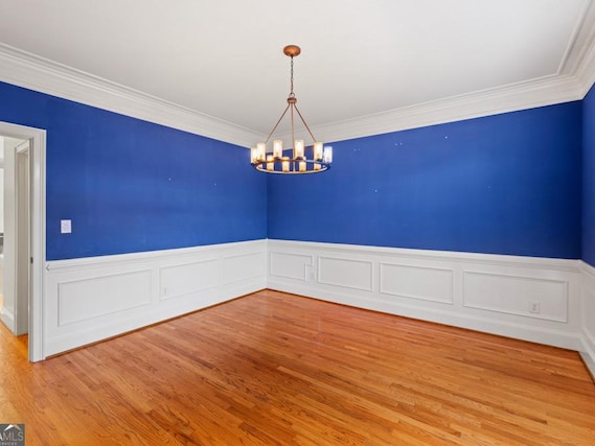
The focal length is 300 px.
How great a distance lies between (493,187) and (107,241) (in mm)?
4503

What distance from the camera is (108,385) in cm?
242

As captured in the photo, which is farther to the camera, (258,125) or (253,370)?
(258,125)

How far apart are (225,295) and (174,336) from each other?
1383mm

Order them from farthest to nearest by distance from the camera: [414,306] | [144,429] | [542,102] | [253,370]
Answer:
[414,306] > [542,102] > [253,370] > [144,429]

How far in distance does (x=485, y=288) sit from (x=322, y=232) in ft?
7.69

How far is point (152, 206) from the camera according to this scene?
12.5ft

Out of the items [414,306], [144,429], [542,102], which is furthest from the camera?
[414,306]

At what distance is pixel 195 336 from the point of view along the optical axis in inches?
135

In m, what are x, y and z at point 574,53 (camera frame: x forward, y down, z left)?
(2.67, -1.49, -2.44)

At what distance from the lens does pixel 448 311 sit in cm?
384

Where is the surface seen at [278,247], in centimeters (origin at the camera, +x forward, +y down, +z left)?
(540, 44, 34)

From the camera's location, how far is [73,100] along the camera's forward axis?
3.04 meters

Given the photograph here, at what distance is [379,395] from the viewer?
2.34 metres

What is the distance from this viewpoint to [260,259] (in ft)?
17.9

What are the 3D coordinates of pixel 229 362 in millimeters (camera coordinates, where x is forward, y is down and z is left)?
(2814, 1326, 645)

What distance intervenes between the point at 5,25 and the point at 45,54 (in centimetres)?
40

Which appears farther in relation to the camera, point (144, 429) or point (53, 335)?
point (53, 335)

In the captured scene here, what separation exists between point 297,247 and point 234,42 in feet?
11.0

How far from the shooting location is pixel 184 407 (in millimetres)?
2156

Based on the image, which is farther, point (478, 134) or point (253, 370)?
point (478, 134)

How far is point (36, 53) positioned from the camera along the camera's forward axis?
2594mm

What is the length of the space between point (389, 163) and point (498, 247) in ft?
5.57
